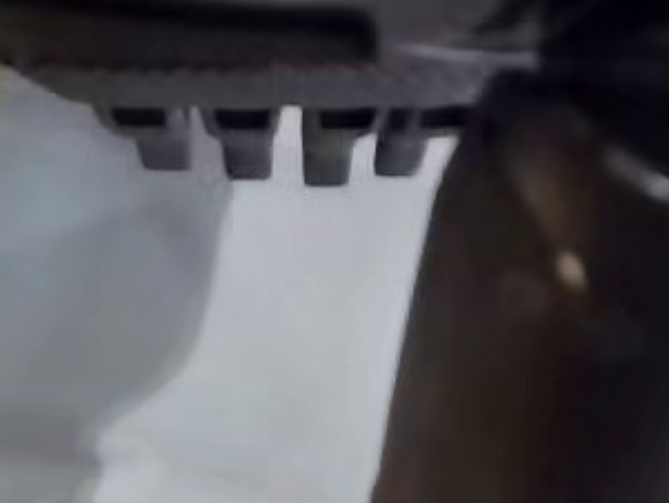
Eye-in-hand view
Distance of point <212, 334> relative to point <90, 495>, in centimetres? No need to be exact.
23 centimetres.
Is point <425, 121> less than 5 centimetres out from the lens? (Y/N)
N.
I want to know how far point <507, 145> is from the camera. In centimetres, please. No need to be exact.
5 centimetres.
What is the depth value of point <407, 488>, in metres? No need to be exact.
0.06 metres.
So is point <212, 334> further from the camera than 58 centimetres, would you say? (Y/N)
Y.
